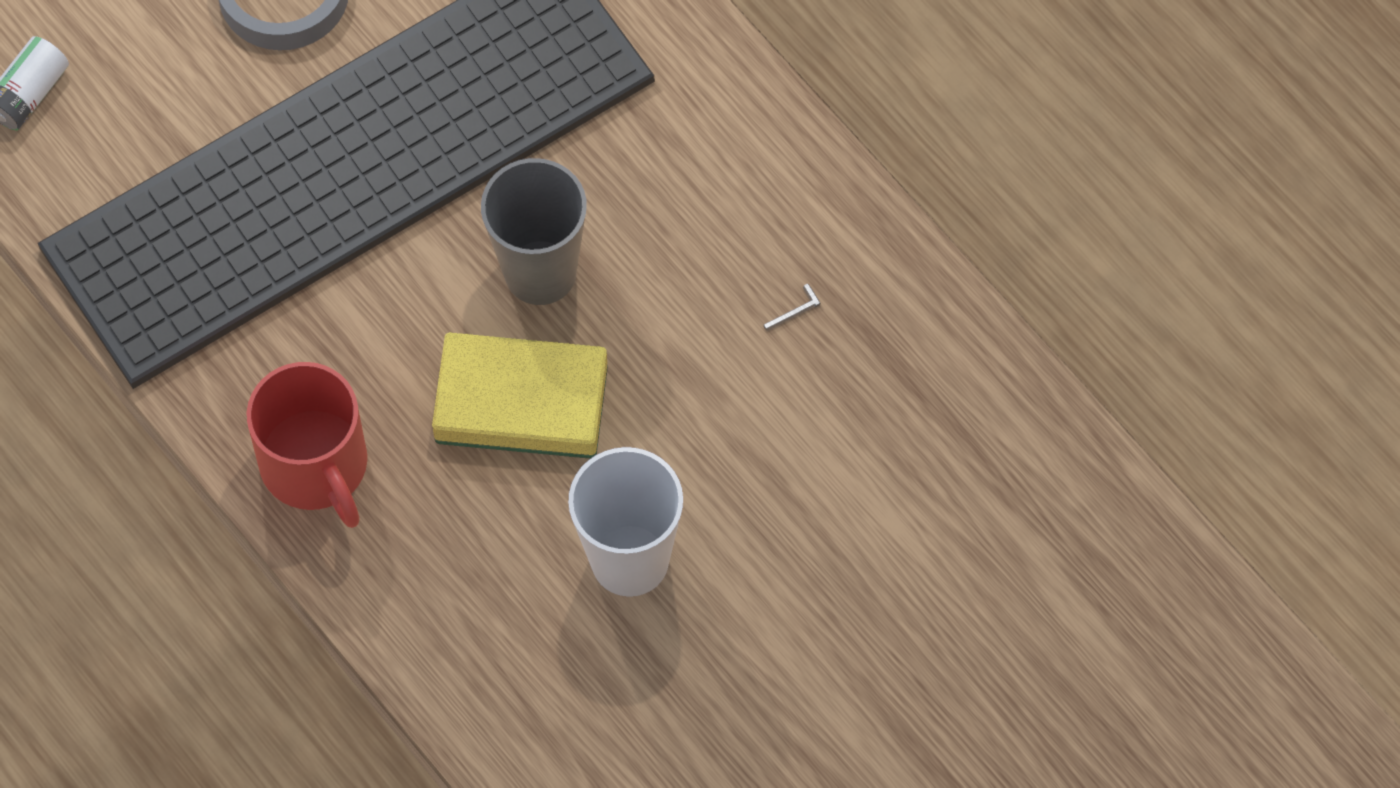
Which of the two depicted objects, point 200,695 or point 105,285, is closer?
point 105,285

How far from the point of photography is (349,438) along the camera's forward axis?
315.0 cm

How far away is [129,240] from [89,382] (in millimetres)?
1007

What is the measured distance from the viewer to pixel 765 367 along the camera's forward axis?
10.684 ft

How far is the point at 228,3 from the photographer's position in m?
3.349

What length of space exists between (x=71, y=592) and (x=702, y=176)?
1.093 meters

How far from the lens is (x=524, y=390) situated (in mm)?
3220

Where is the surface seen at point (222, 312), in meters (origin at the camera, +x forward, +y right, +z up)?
(3.260, -0.333, 0.057)

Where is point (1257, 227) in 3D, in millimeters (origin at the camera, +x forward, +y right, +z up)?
(4321, 516, 154)

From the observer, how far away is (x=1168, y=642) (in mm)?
3172

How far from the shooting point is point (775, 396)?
324.8 cm

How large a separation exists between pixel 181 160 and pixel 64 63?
0.374 ft

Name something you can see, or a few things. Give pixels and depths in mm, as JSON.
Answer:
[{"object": "cup", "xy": [627, 518], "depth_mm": 3196}, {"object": "sponge", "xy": [520, 395], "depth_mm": 3219}]

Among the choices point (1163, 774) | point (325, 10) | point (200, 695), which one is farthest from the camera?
point (200, 695)

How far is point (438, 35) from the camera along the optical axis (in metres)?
3.345

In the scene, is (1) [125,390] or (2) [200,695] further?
(2) [200,695]

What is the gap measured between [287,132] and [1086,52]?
127.1cm

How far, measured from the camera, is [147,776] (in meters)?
4.121
